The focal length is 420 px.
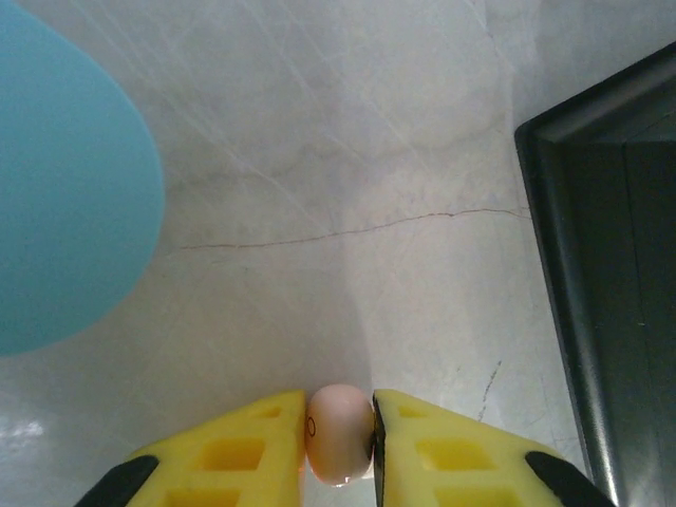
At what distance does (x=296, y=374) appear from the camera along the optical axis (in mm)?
93

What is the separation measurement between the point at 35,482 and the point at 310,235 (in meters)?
0.069

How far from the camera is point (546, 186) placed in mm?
104

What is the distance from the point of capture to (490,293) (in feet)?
0.364

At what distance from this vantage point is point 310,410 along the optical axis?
0.089 m

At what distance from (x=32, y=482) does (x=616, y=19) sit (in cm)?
16.8

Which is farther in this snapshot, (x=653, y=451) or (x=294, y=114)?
(x=653, y=451)

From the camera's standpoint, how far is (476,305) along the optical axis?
110mm

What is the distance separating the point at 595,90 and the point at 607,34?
1.5cm

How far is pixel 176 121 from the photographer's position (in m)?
0.072

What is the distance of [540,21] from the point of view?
3.84 inches

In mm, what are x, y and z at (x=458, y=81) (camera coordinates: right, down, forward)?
(28, -39, 92)

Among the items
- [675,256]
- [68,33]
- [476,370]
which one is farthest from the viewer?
[476,370]

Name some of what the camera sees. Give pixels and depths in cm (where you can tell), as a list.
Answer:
- teal rounded case [63,190]
- pale pink earbud [340,433]: 8.4 cm

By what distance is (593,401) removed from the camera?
13.1 centimetres

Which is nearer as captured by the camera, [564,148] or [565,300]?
[564,148]

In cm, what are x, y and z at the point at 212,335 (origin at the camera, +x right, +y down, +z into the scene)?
(-2.4, 1.6, 8.3)
